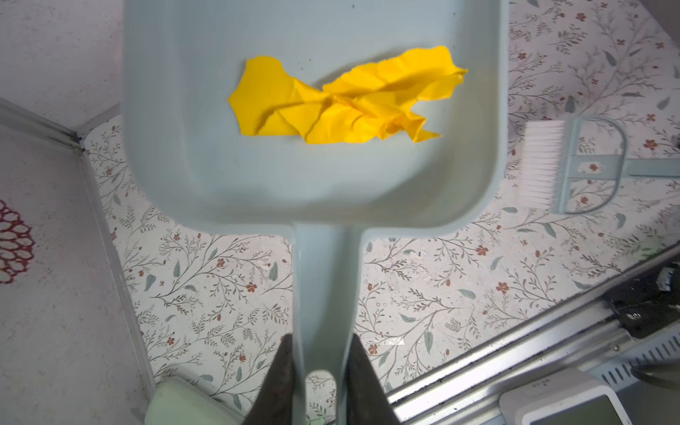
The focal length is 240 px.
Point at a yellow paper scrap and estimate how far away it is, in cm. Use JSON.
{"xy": [360, 108], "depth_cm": 10.6}
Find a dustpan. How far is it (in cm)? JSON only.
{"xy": [372, 177], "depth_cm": 10.4}
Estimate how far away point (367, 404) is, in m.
0.06
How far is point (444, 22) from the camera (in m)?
0.10
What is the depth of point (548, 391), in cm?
34.3
